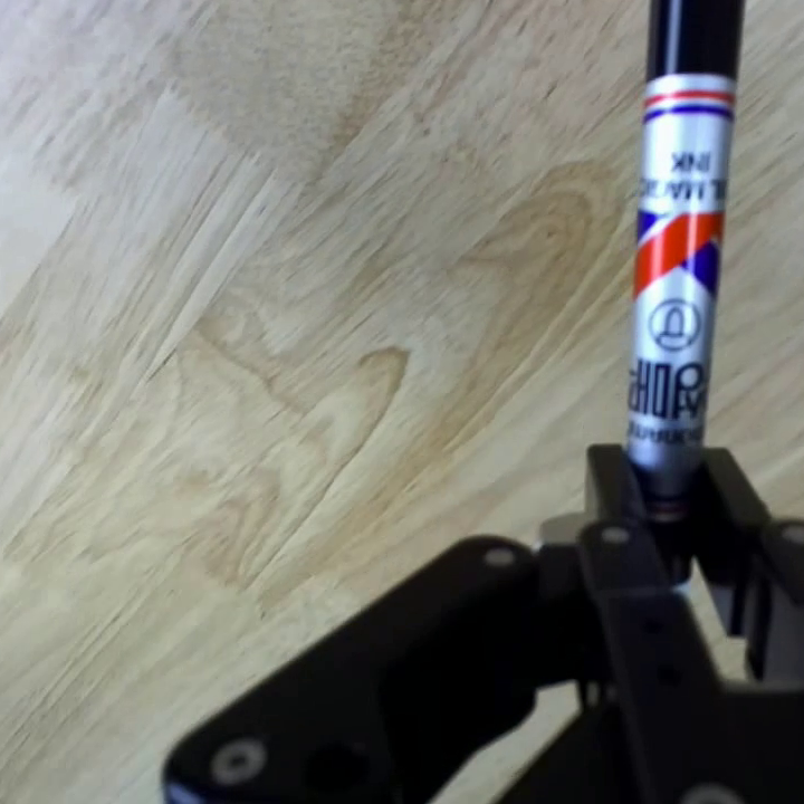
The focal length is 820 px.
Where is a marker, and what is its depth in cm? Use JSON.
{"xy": [694, 54], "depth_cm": 13.3}
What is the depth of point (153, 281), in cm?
28.4
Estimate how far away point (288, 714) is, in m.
0.089
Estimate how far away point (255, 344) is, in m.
0.295
